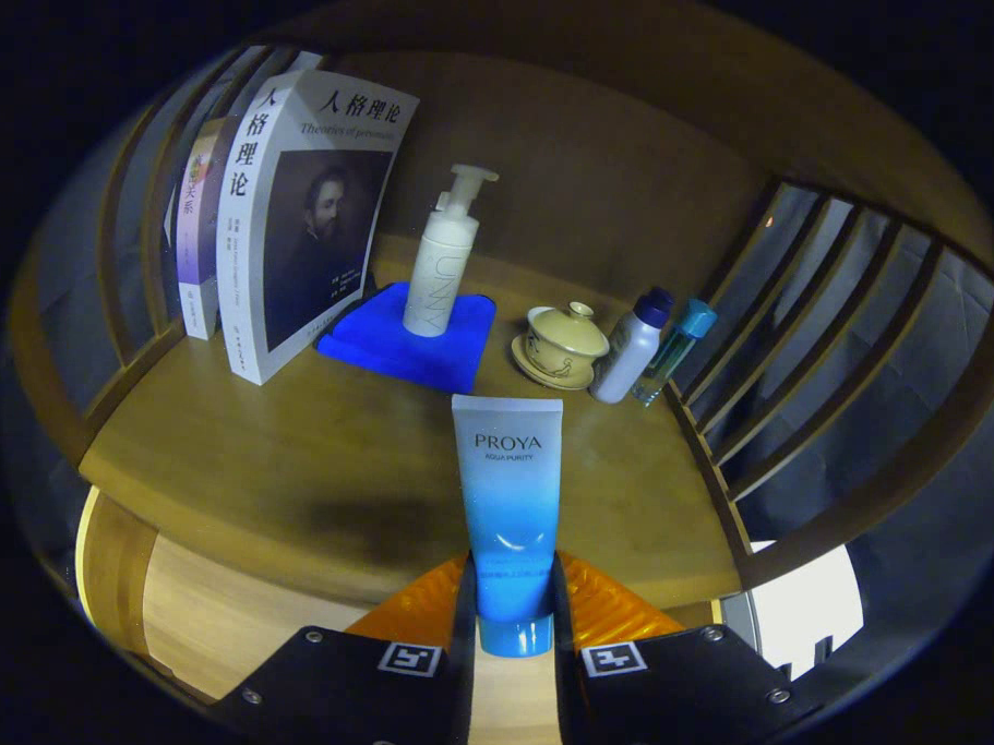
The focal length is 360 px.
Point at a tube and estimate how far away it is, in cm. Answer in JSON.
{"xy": [505, 427], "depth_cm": 11.2}
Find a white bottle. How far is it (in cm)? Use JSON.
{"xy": [636, 334], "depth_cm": 29.4}
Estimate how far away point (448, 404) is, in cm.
28.1
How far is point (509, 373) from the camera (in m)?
0.337
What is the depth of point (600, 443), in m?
0.305
